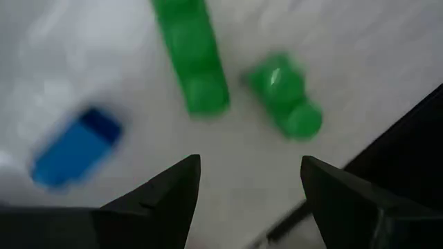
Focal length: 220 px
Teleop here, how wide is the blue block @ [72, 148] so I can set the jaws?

Looks like 2.6 centimetres.

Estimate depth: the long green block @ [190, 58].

Estimated at 12.6 centimetres.

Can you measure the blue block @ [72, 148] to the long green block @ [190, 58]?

Around 8.9 centimetres.

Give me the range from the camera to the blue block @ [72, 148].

Approximately 13.4 centimetres.

